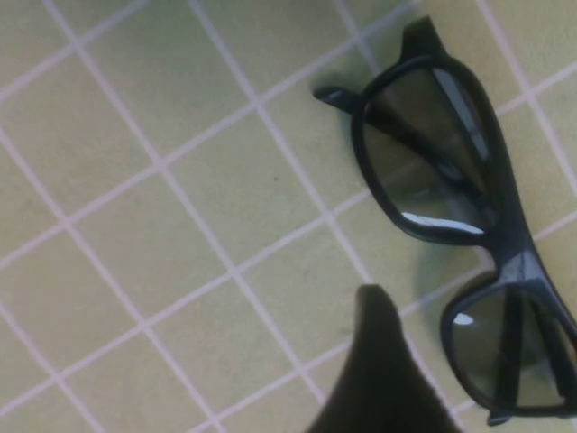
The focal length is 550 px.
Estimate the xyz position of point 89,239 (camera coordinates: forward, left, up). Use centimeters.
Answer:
(20.2, 7.2, -0.4)

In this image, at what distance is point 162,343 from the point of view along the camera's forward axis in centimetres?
21.3

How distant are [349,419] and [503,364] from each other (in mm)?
162

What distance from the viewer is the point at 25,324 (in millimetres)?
211

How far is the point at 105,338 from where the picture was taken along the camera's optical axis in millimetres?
212

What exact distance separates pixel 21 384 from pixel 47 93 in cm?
11.4

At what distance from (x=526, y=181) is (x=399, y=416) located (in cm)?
15.6

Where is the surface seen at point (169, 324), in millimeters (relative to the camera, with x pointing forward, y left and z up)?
(211, 45, -37)

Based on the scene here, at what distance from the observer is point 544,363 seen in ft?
0.684

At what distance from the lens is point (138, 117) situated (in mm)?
192

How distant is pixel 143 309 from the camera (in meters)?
0.210

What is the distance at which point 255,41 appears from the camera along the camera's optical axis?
0.613ft

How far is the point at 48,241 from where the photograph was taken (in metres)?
0.202

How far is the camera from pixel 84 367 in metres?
0.215

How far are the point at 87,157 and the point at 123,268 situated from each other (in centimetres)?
4.2

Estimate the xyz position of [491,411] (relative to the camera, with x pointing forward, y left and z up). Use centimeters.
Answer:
(21.1, -7.8, -7.0)

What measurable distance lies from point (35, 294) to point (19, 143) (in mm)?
56

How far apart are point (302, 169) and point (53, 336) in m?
0.115
